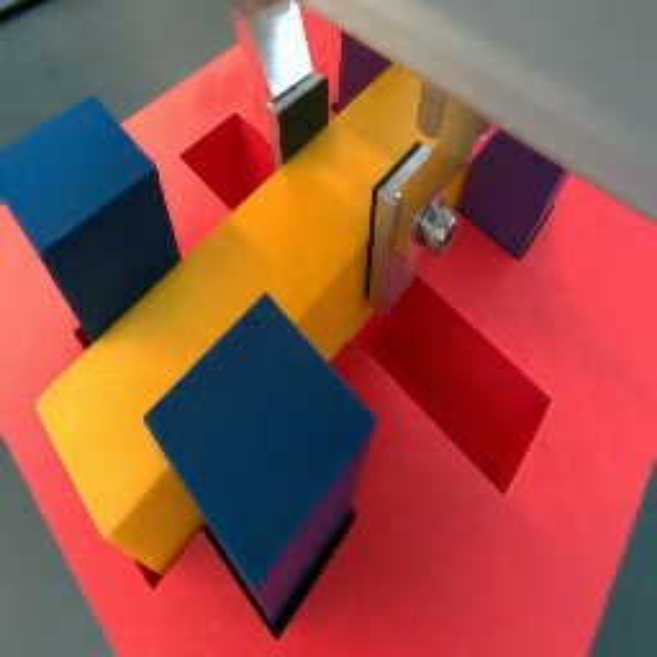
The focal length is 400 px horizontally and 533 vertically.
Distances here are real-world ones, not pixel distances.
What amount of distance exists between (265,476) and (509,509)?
3.45 inches

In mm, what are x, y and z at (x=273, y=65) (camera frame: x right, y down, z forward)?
(-15, -61, 124)

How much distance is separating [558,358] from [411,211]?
7.8 centimetres

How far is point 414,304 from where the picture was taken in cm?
16.5

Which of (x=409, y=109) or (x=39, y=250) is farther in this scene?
(x=409, y=109)

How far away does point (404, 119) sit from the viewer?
143 mm

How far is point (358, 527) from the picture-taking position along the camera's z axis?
117 mm

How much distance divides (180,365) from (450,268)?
0.107 meters

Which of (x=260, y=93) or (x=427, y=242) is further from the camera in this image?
(x=260, y=93)

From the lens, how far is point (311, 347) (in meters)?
0.079

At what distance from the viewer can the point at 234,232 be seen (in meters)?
0.121

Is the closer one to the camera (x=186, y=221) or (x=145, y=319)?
(x=145, y=319)

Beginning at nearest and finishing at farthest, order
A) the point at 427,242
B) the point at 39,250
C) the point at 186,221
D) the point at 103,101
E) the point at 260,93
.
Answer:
1. the point at 39,250
2. the point at 427,242
3. the point at 260,93
4. the point at 186,221
5. the point at 103,101

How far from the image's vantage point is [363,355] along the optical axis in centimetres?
14.0

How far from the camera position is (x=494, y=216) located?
0.161 metres

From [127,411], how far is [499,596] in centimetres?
10.6

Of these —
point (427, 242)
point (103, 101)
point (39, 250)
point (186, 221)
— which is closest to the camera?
point (39, 250)

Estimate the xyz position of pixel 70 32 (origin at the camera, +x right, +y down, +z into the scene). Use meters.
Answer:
(-0.194, -0.172, 0.307)

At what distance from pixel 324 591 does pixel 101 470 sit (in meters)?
0.062

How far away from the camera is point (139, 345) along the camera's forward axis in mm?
105

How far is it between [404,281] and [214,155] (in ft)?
0.378

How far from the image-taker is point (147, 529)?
9.6 cm

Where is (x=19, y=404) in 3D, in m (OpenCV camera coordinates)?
(-0.097, 0.018, 0.127)
